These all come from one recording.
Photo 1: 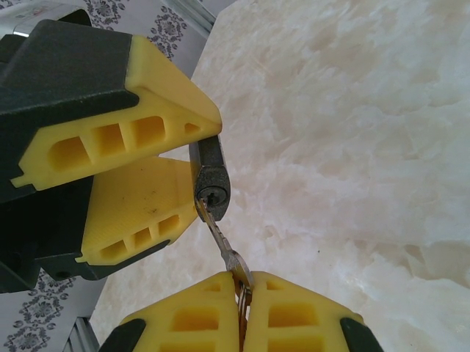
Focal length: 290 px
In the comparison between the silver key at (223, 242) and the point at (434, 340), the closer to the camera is the silver key at (223, 242).
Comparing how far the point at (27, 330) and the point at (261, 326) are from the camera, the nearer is the point at (261, 326).
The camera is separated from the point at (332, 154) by 27.2 cm.
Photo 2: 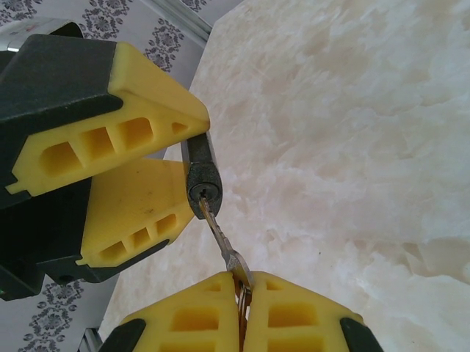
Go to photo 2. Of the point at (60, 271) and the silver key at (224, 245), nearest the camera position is the silver key at (224, 245).
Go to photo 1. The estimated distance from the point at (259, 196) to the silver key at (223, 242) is 23.2 cm.
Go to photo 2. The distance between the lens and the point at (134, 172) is 13.7 cm.
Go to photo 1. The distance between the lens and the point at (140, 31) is 63.4 cm.
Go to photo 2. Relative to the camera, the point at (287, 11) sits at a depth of 43.4 cm.
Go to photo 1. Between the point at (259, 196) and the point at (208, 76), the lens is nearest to the point at (259, 196).
